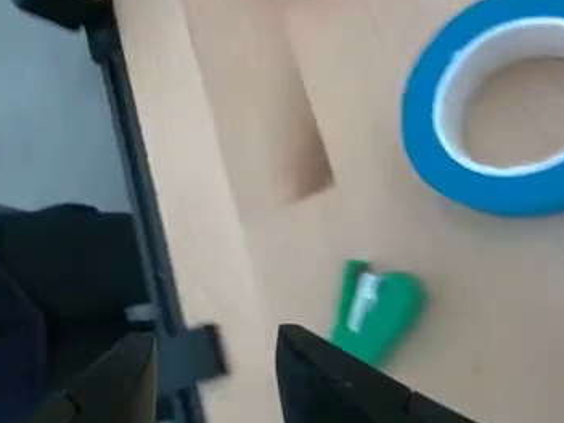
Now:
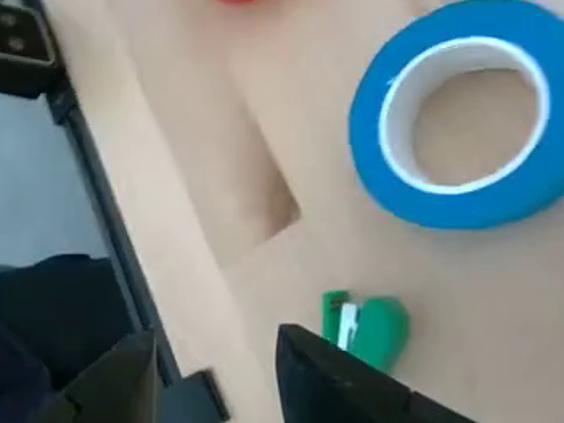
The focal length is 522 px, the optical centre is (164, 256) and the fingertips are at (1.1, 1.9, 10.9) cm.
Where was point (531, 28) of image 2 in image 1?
out of view
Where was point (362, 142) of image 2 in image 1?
[414, 112]
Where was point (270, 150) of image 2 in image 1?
[313, 114]
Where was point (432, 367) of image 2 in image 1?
[441, 344]
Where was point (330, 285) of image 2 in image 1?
[353, 254]
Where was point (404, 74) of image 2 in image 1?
[472, 47]
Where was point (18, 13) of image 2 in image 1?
out of view
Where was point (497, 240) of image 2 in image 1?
[533, 229]
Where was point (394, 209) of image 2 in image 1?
[435, 186]
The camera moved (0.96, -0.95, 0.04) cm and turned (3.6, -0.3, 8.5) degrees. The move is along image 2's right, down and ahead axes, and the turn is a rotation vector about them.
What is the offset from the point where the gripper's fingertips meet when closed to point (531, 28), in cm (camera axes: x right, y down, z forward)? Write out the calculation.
In image 1: out of view, so can't triangulate
Depth ≈ 13.0 cm
Right of the camera ≈ 9.3 cm
Down from the camera ≈ -5.8 cm
From the fingertips = (right, down, depth) − fingertips = (9.3, -5.8, 13.0) − (1.1, 1.9, 10.9) = (8.2, -7.7, 2.1) cm
Would the fingertips close on that exact spot? no
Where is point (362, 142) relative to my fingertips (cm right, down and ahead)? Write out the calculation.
In image 1: (414, 112)
Lens distortion: small
Without the rotation = (414, 112) rotated by (-3.6, 0.3, -8.5) degrees = (392, 112)
Shift in x = 392 − 362 = 30 px
Pixels from centre = 392 − 164 = 228 px
Depth = (focal length × move right − pixels from centre × move ahead) ÷ shift = (522 × 0.96 − 228 × 0.04) ÷ 30 = (501.12 − 9.12) ÷ 30 = 492 ÷ 30 = 16.4 cm
Right of the camera = (x − centre x) × depth ÷ focal length = (362 − 164) × 16.4 ÷ 522 = 6.2 cm
Down from the camera = (y − centre y) × depth ÷ focal length = (142 − 256) × 16.4 ÷ 522 = -3.6 cm
From the fingertips = (right, down, depth) − fingertips = (6.2, -3.6, 16.4) − (1.1, 1.9, 10.9) = (5.1, -5.5, 5.5) cm
Would the fingertips close on that exact spot? no
